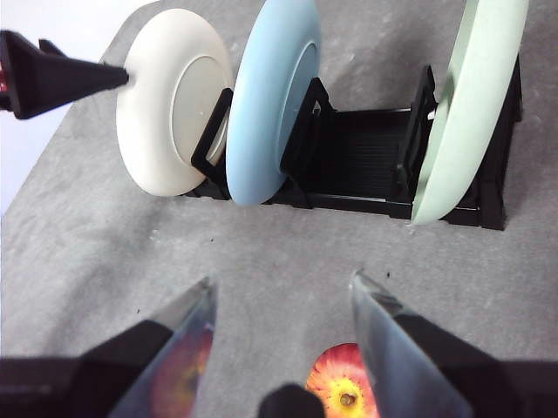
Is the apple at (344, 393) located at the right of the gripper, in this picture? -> yes
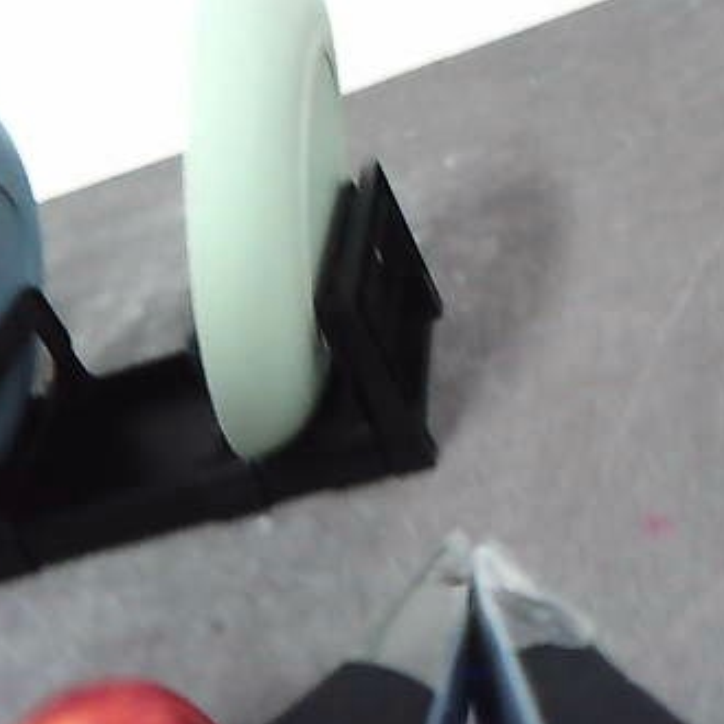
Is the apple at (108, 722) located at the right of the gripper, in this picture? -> no
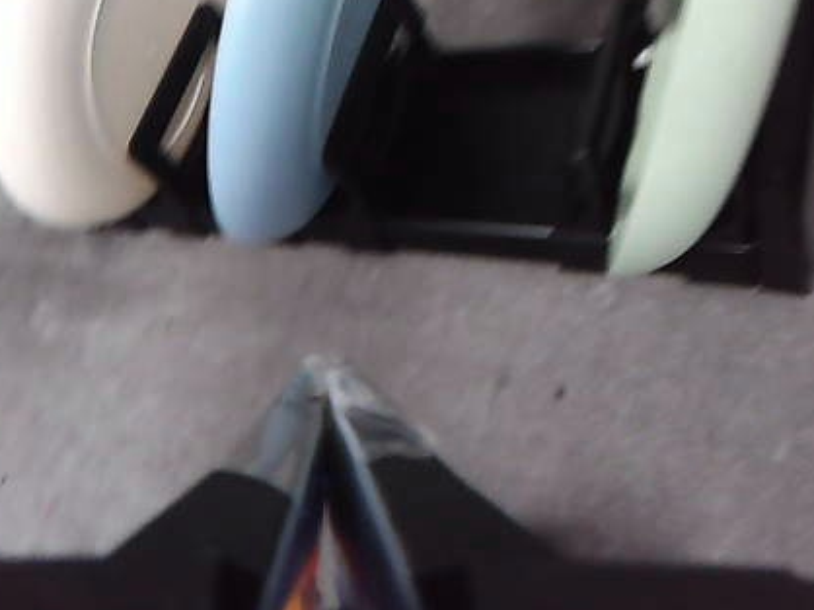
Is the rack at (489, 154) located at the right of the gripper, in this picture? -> yes
